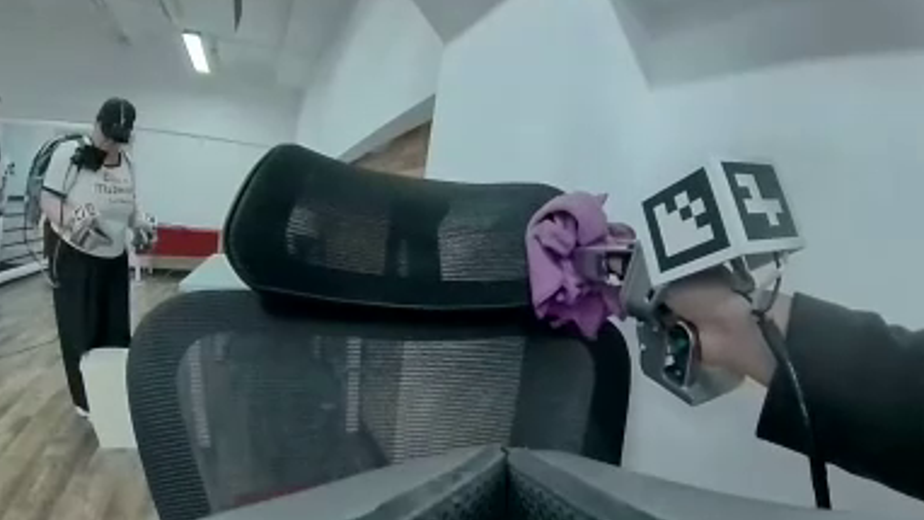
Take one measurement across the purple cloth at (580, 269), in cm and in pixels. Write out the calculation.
Physical size ≈ 14.1 cm
Edge pixels: (580, 194), (580, 330)
Size in the image = 330 - 194 = 136 px
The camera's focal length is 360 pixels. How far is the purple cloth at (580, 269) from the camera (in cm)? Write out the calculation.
Distance from the camera = focal length × physical size / size in the image = 360 × 14.1 / 136 = 37.3 cm
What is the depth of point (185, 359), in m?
0.262
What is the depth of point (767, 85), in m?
0.390
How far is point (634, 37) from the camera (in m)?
0.509
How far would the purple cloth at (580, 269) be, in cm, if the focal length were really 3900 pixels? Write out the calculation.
Distance from the camera = focal length × physical size / size in the image = 3900 × 14.1 / 136 = 404.3 cm
